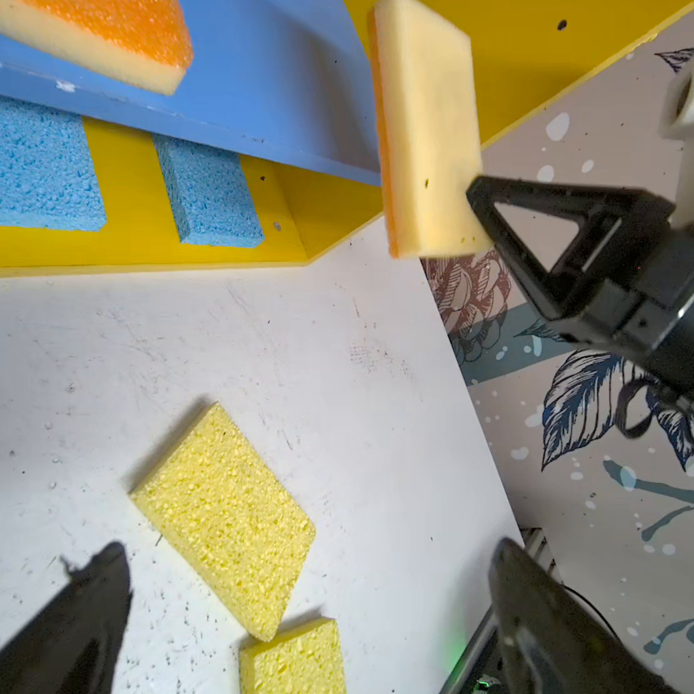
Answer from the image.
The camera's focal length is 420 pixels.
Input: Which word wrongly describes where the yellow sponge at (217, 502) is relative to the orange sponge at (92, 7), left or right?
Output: Left
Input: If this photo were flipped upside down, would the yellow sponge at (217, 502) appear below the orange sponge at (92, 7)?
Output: No
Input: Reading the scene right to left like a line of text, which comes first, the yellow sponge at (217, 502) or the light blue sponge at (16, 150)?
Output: The yellow sponge
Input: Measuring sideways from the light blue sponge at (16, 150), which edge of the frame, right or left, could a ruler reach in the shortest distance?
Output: Left
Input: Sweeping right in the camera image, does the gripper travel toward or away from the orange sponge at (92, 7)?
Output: Away from
